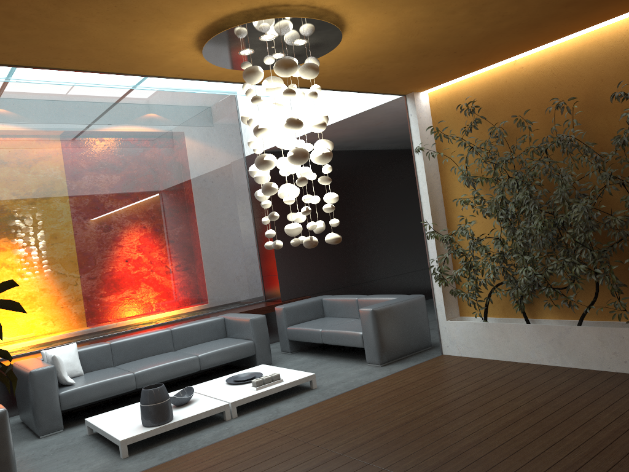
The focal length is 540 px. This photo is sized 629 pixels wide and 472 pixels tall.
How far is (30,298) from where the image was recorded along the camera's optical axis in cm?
686

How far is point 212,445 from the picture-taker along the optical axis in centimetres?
434

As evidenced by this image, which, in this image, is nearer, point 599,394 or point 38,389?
point 599,394

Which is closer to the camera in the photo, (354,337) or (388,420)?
(388,420)

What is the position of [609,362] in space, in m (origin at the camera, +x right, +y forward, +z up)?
(2.58, 4.77, -1.11)

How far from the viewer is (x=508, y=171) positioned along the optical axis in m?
5.60

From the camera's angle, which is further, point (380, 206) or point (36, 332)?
point (380, 206)

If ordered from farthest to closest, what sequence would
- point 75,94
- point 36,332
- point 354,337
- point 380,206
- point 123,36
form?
1. point 380,206
2. point 75,94
3. point 36,332
4. point 354,337
5. point 123,36

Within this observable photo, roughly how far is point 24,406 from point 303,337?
3.25 m

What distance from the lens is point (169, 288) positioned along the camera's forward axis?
7.99 metres

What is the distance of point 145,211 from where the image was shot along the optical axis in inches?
310

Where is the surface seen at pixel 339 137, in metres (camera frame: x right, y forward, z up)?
(0.39, 8.40, 1.51)

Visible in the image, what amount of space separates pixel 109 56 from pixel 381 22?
1.94m

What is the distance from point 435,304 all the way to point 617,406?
2.44 m

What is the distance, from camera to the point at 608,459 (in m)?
3.19

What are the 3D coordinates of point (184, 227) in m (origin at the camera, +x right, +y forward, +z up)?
(-1.96, 8.22, 0.13)

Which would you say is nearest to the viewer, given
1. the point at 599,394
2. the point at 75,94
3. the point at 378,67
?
the point at 599,394

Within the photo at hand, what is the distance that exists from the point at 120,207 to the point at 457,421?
550 centimetres

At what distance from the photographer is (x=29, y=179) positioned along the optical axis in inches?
274

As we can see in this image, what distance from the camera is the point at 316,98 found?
376 cm

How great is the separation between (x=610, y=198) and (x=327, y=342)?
140 inches

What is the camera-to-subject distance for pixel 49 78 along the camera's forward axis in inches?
250

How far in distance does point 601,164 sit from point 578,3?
1.41 metres
